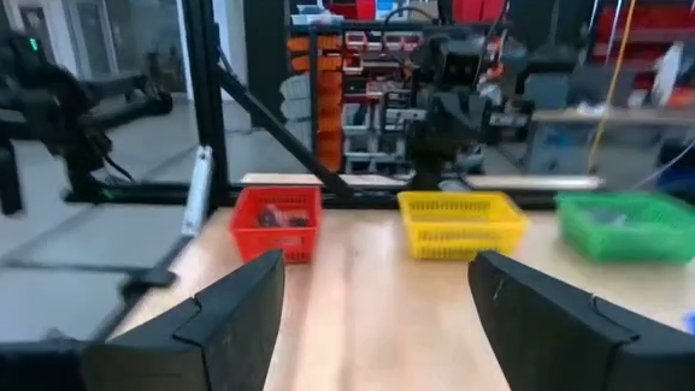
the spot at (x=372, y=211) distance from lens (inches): 26.1
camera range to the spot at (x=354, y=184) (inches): 28.1
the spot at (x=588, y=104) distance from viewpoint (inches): 78.0
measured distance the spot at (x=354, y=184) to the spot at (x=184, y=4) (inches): 15.2
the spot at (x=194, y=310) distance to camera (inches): 2.7
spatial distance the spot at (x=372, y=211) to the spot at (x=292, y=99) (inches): 76.6
